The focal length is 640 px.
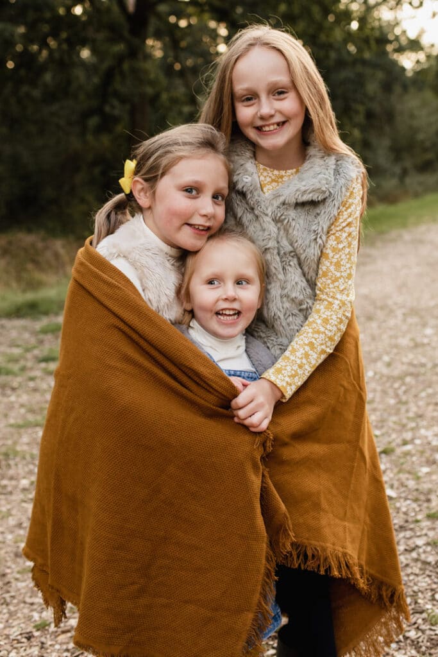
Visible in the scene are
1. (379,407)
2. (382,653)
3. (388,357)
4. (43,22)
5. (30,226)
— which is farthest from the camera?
(30,226)

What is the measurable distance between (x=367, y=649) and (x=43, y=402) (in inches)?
174

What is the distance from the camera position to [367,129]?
1033 inches

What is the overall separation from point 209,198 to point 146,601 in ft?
4.56

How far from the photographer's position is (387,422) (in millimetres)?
5617

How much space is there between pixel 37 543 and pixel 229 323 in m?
1.16

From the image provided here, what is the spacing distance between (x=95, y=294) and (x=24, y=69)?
43.9 ft

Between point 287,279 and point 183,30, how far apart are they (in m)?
13.6

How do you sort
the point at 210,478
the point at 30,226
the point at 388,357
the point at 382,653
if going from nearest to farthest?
the point at 210,478
the point at 382,653
the point at 388,357
the point at 30,226

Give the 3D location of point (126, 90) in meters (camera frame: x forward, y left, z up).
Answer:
(14.95, 2.16, 5.55)

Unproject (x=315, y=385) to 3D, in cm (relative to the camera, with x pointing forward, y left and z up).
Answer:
(227, -34, -20)

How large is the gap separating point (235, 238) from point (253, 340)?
375mm

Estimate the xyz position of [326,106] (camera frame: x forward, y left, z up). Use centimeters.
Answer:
(238, -40, 83)

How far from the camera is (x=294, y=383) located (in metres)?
2.13

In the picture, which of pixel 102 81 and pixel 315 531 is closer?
pixel 315 531

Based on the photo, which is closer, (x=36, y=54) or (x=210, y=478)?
(x=210, y=478)

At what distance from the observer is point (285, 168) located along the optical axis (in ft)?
8.02

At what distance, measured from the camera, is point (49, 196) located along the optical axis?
21.4 m

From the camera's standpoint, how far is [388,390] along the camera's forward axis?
249 inches

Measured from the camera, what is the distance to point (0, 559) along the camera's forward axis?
3982mm

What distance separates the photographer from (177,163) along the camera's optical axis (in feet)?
7.50

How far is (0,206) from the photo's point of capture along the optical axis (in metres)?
20.3

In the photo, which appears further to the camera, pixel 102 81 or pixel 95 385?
pixel 102 81
